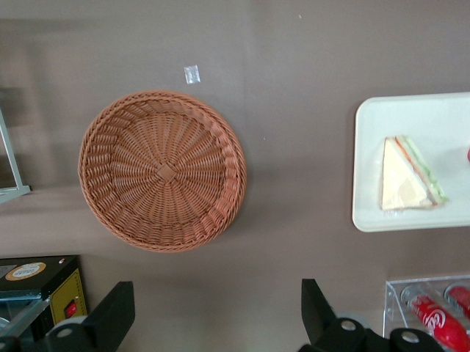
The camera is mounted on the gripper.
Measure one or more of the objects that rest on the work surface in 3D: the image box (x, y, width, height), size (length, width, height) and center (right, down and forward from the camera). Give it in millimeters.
- brown wicker basket: [79, 91, 168, 161], [286, 281, 60], [-129, -5, 529] mm

